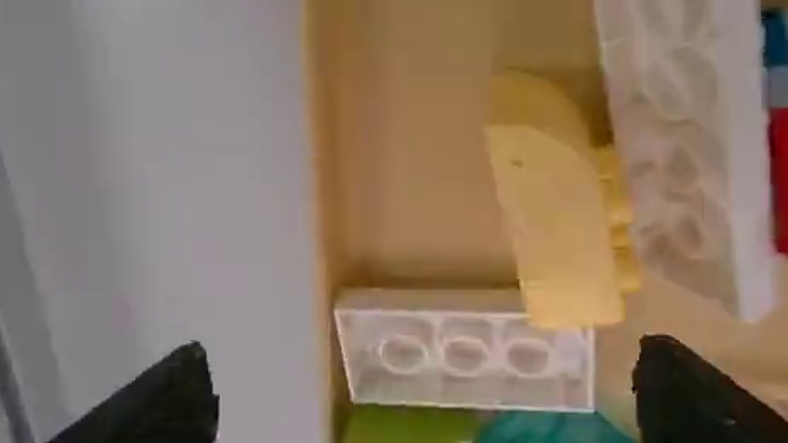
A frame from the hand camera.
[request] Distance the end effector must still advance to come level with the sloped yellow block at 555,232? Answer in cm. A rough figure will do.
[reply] 4 centimetres in the pointing direction.
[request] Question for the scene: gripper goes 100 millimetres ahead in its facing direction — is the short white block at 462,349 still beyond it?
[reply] no
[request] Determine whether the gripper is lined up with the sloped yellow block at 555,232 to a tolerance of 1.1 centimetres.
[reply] no
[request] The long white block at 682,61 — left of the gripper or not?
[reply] no
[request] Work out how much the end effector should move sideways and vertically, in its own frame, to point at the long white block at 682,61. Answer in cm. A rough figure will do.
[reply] In the gripper's frame, pointing the fingers straight at the long white block at 682,61 calls for a shift of 5 centimetres right and 3 centimetres up.
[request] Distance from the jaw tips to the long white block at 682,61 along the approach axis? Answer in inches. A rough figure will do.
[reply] That'd be 2 inches.
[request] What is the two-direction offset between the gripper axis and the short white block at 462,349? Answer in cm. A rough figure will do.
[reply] Move the gripper 1 centimetre to the right and 5 centimetres down.
